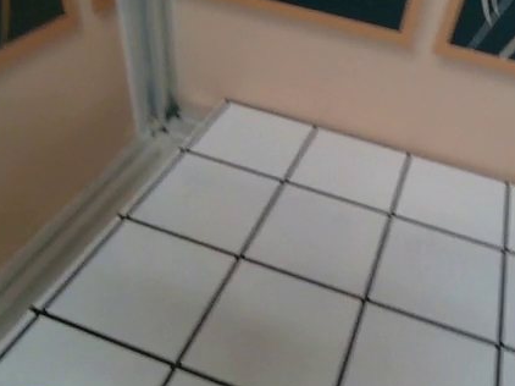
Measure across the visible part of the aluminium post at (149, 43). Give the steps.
Actual size ≈ 5.2 cm
Edges: (123, 47), (174, 41)
Size in the image = √((174 - 123)² + (47 - 41)²) = 51 px
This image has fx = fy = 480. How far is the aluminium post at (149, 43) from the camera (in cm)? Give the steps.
Distance from the camera = focal length · actual size / size in the image = 480 · 5.2 / 51 = 48.9 cm
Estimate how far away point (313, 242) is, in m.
0.389
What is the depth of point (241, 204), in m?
0.410
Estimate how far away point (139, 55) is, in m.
0.476
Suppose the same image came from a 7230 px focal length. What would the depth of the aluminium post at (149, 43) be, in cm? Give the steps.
Distance from the camera = focal length · actual size / size in the image = 7230 · 5.2 / 51 = 737.2 cm
